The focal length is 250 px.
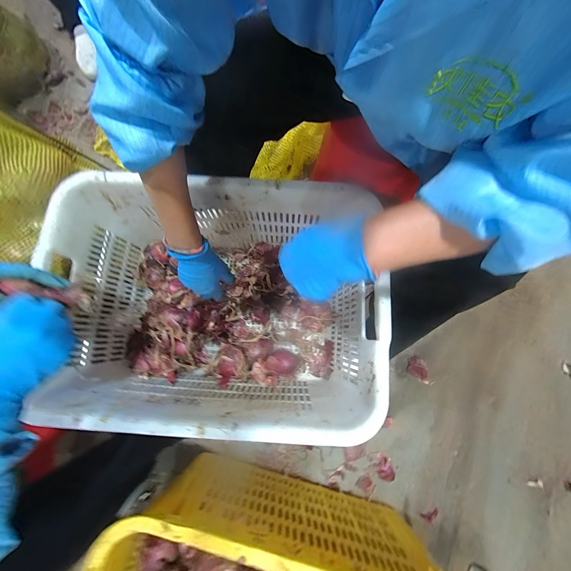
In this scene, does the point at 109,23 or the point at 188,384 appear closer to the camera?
the point at 109,23

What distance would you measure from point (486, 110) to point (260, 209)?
0.389 m

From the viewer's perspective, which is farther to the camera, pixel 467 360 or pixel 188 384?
pixel 467 360

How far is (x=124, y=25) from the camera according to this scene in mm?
200

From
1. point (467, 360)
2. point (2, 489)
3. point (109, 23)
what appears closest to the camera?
point (109, 23)

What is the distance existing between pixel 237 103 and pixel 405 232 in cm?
39.9

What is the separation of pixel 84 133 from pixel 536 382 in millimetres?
1603

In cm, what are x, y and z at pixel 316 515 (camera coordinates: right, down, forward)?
(6.0, 44.7, 48.1)

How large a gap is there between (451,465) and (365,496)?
23.7cm

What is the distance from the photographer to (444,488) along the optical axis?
0.619 m

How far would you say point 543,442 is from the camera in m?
0.648

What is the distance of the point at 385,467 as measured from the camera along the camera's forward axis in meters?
0.624

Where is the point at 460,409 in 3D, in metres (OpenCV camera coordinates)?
(0.470, 0.332, 0.666)

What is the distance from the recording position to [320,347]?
676 mm

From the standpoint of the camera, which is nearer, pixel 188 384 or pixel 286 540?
pixel 286 540

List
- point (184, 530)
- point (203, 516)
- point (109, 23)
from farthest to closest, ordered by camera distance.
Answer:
1. point (203, 516)
2. point (184, 530)
3. point (109, 23)

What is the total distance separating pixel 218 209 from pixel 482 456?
90.3 cm

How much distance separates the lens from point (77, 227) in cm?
48.1

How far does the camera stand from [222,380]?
58.1 centimetres

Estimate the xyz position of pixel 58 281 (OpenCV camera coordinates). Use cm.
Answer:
(-32.1, -0.5, 35.1)

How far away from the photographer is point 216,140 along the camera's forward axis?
456mm

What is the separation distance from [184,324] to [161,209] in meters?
0.378

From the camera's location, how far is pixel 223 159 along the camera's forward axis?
18.47 inches
